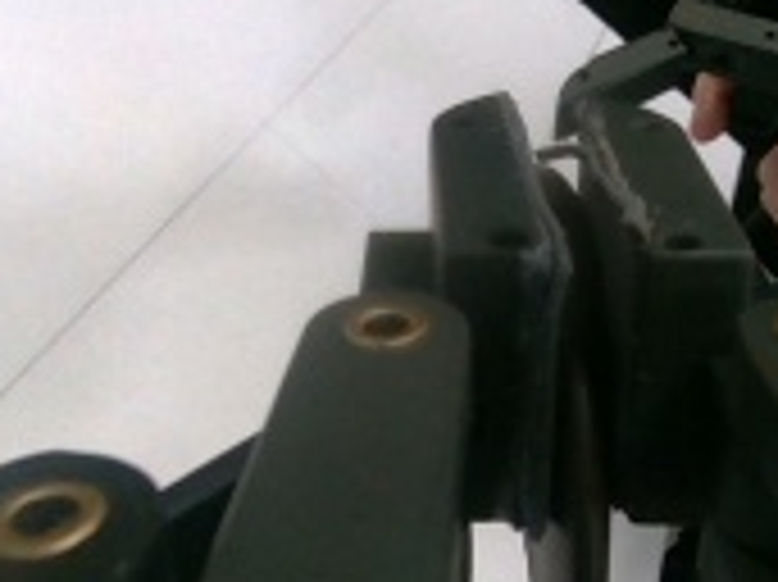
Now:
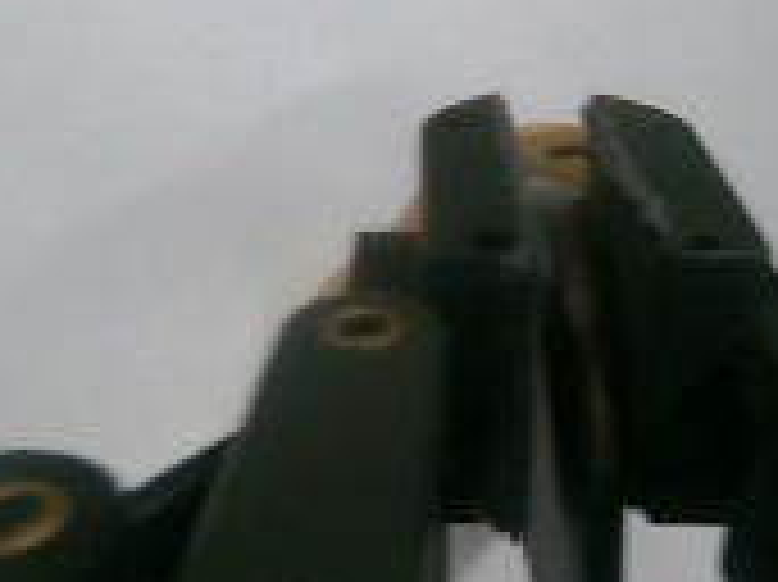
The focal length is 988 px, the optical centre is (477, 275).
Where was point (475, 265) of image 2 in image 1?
on the gripper
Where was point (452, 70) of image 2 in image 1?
out of view
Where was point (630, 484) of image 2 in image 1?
on the gripper
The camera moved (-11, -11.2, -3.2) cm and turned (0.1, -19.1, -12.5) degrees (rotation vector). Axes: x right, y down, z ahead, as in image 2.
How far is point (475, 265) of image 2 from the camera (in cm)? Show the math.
Same point in image 1: it moves with the camera, so can't triangulate
Depth ≈ 8.4 cm
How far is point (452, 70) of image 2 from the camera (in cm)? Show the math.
Same point in image 1: out of view, so can't triangulate
Depth ≈ 33.4 cm
